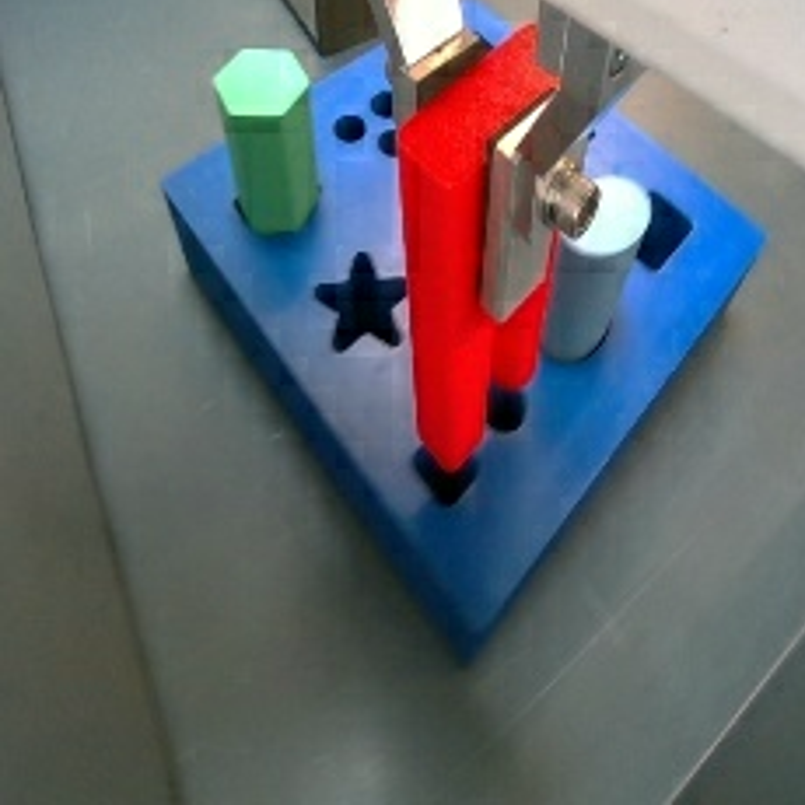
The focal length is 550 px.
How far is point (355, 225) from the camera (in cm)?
27.5
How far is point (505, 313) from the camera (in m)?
0.137
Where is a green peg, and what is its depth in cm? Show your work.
Pixel: (264, 92)
Endpoints: (227, 148), (310, 131)
Apparent size = √((310 − 227)² + (148 − 131)²) = 85 px
Physical size ≈ 3.6 cm
Distance = focal length × physical size ÷ apparent size = 550 × 3.6 ÷ 85 = 23.3 cm
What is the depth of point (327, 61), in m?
0.418
